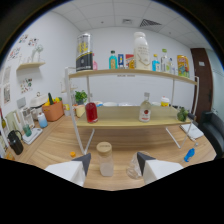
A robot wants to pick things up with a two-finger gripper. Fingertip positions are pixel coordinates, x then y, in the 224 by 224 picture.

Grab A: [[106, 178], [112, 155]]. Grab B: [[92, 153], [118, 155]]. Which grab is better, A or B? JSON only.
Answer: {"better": "B", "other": "finger_hits_object"}

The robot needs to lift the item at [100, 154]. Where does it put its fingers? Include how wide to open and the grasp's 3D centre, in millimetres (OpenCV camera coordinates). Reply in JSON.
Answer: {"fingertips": [[94, 155], [115, 153]], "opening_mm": 59, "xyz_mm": [-19, 116, 219]}

